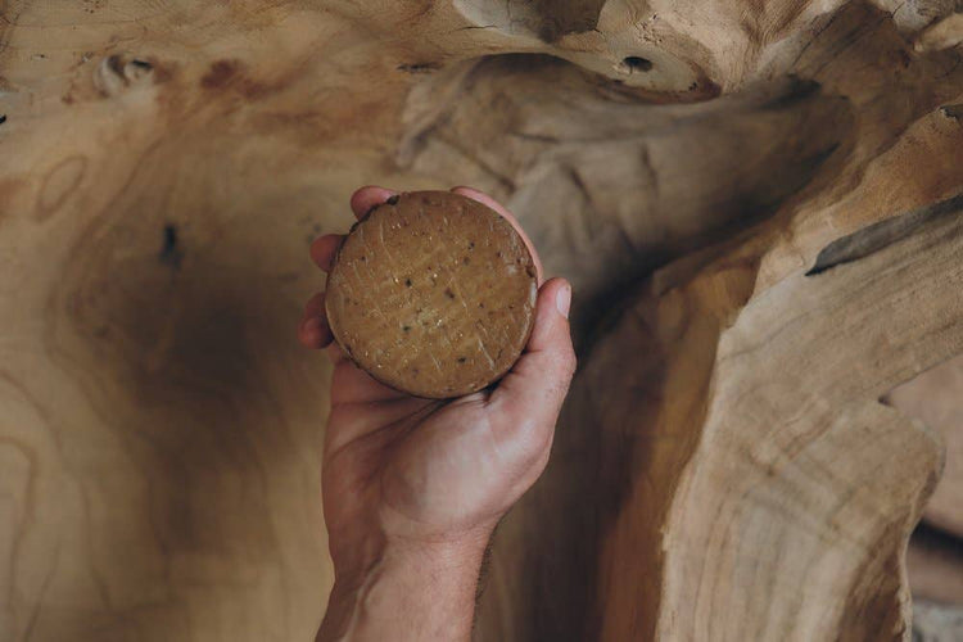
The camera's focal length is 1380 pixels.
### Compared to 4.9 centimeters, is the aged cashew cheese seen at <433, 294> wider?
Yes.

